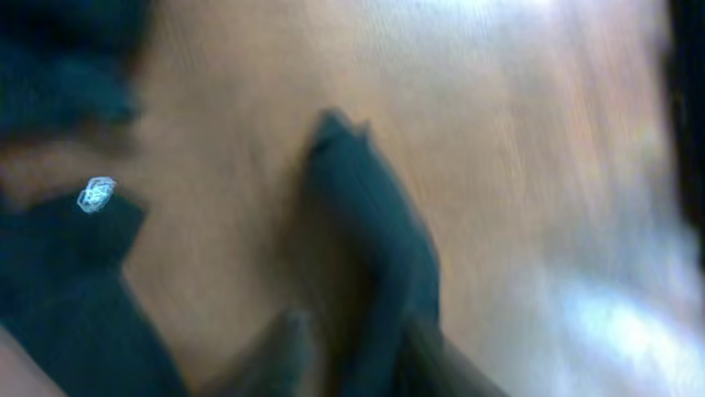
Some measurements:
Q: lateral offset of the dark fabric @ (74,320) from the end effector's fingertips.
20.6 cm to the left to line up with the dark fabric @ (74,320).
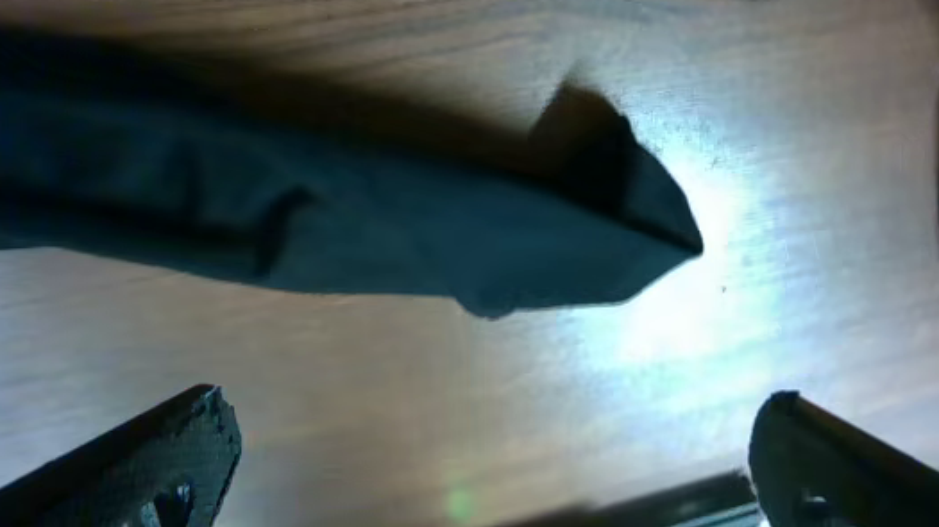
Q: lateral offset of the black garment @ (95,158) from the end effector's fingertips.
14.6 cm to the left to line up with the black garment @ (95,158).
